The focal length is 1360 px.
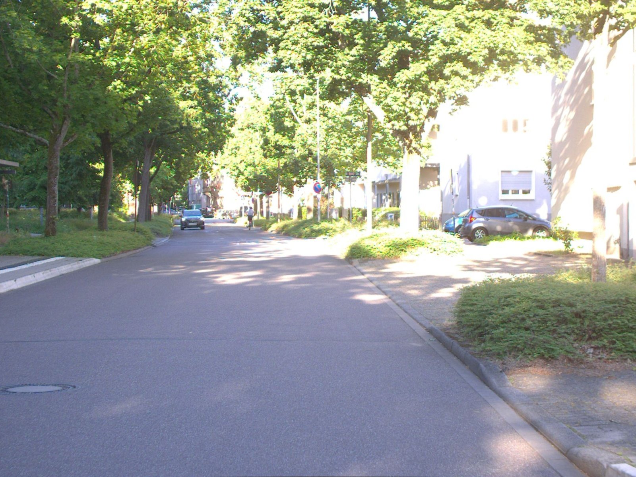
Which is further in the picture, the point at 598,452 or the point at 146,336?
the point at 146,336

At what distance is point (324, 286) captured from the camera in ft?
86.4

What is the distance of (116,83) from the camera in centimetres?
4290

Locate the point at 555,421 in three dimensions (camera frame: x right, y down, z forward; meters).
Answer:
(1.81, 1.39, 10.40)

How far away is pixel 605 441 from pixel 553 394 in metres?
2.14

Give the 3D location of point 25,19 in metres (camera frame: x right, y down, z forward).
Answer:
(-8.38, -6.24, 38.97)

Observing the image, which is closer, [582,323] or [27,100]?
[582,323]

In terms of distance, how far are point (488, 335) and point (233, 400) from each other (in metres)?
3.83

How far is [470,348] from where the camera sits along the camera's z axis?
14.6m

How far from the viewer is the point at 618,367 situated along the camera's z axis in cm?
1257

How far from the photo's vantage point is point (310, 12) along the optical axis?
34160mm

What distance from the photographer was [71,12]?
41606 millimetres

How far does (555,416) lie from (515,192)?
5995 centimetres

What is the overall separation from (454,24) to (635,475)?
1074 inches

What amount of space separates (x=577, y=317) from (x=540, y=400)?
63.1 inches

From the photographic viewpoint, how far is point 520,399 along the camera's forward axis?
38.4 ft

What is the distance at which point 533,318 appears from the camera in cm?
1316

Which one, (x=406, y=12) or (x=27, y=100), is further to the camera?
(x=27, y=100)

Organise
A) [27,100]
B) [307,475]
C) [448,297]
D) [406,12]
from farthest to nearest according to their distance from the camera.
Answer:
[27,100] > [406,12] > [448,297] > [307,475]

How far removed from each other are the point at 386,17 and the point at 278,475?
29.7m

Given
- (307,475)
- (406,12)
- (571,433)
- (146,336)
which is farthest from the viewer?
(406,12)

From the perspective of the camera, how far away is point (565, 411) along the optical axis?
10863mm

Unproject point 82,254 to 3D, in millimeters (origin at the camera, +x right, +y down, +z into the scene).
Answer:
(-6362, 430, 36691)
